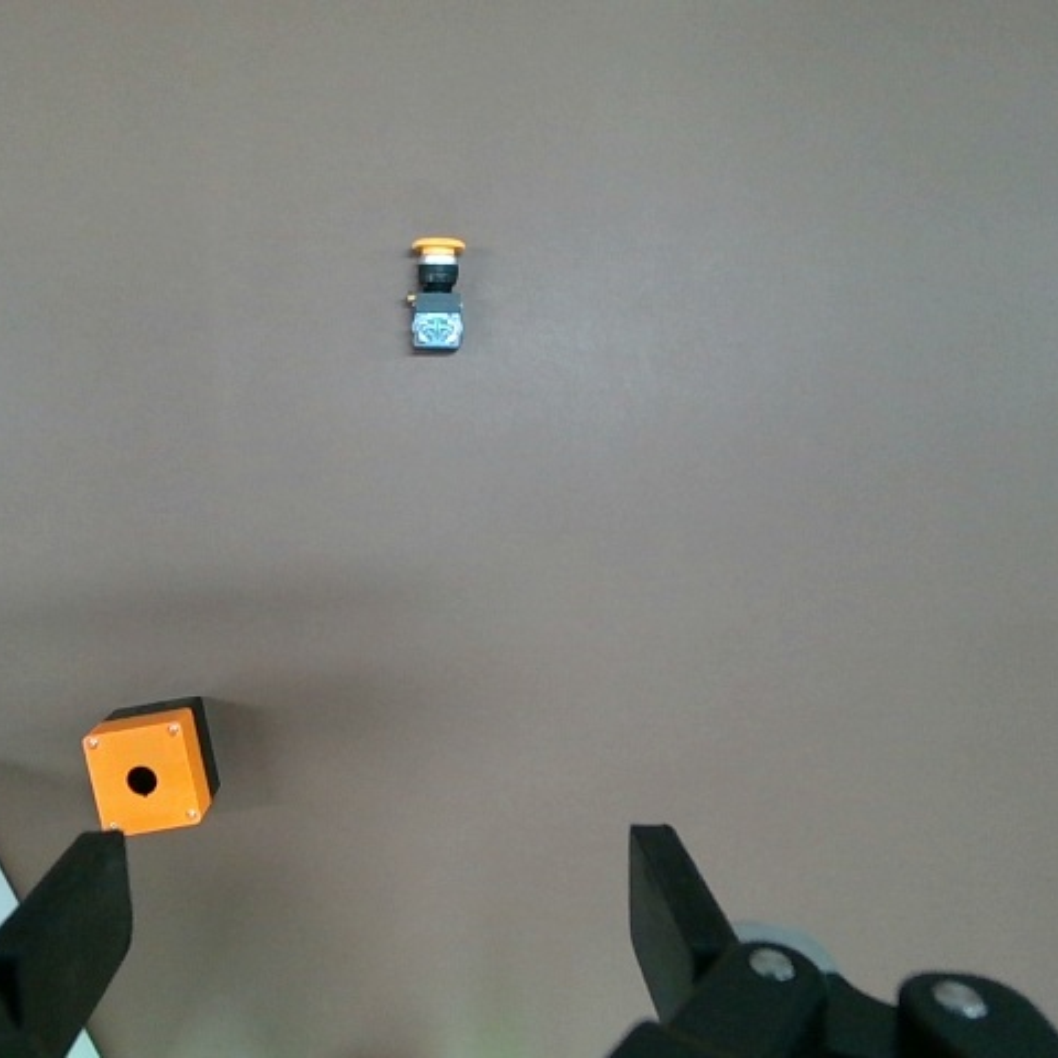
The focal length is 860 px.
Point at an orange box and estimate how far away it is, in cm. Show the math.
Pixel: (153, 772)
Endpoints: (92, 780), (213, 756)
Apparent span = √((213 − 92)² + (780 − 756)²) = 123 px
True span ≈ 8.6 cm
Depth = focal length × true span ÷ apparent span = 860 × 8.6 ÷ 123 = 60.1 cm
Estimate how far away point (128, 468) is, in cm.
64.2
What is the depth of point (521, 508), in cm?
65.1
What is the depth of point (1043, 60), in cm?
61.9
